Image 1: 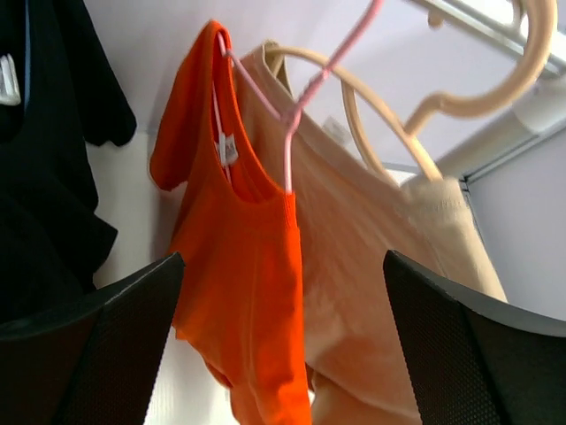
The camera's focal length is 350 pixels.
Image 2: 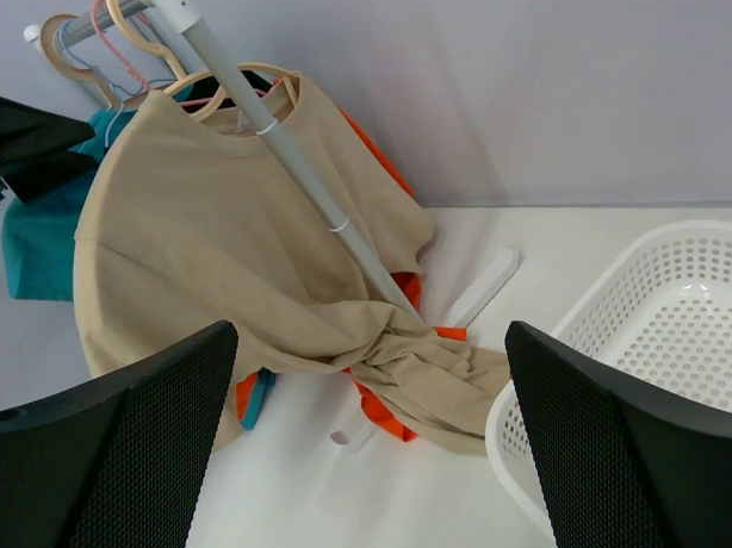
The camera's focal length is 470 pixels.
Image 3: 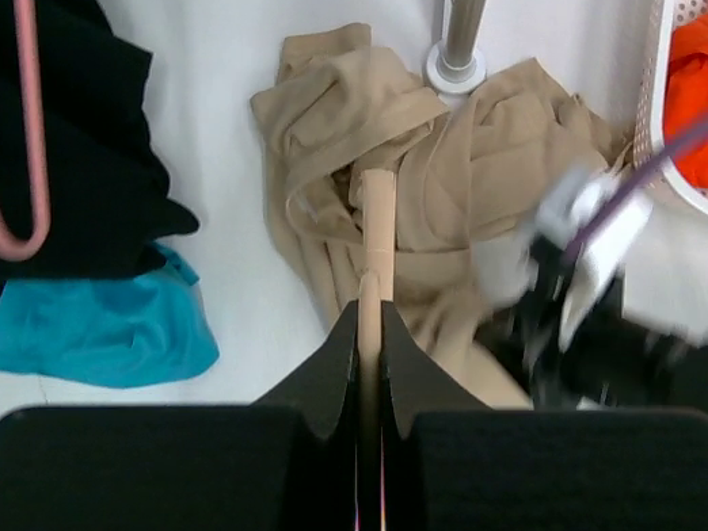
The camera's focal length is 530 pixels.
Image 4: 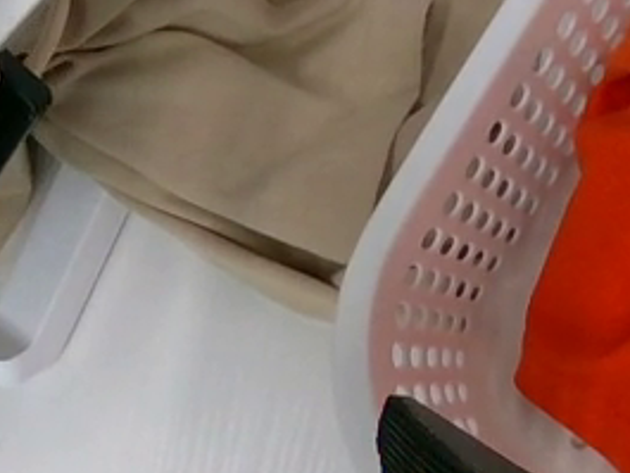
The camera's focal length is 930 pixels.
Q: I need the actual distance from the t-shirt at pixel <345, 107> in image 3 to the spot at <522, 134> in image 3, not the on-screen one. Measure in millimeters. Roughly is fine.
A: It's about 157mm.
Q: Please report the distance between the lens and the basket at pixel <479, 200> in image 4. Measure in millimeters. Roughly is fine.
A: 281mm from the camera.
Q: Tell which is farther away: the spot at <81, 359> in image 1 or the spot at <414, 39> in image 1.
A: My answer is the spot at <414, 39> in image 1.
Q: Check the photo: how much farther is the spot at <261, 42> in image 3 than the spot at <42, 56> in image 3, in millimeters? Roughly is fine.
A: It's 170mm farther away.
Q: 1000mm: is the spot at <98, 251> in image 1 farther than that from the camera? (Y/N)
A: N
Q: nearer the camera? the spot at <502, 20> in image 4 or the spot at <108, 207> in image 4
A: The spot at <502, 20> in image 4 is closer.
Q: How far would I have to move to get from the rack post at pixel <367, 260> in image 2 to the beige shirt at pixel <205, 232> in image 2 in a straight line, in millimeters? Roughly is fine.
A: Close to 195mm.
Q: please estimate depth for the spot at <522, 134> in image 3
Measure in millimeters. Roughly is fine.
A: Its depth is about 444mm.
